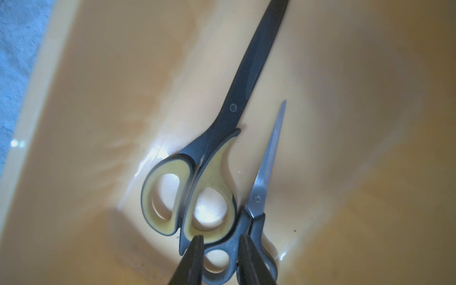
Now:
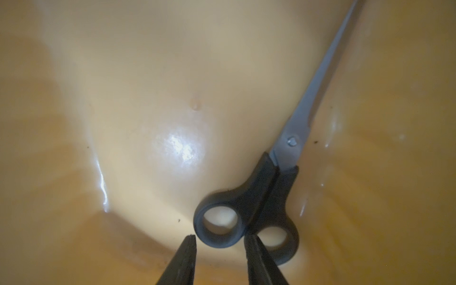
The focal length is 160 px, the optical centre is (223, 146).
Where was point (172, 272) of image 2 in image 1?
on the gripper
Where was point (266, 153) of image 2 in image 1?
moved
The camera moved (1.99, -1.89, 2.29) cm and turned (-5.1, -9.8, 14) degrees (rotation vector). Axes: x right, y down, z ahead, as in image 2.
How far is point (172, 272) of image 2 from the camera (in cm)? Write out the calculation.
Same point in image 1: it moves with the camera, so can't triangulate
Depth ≈ 6.4 cm
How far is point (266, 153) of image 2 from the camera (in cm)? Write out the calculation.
Same point in image 1: it moved, so can't triangulate
Depth ≈ 9.0 cm
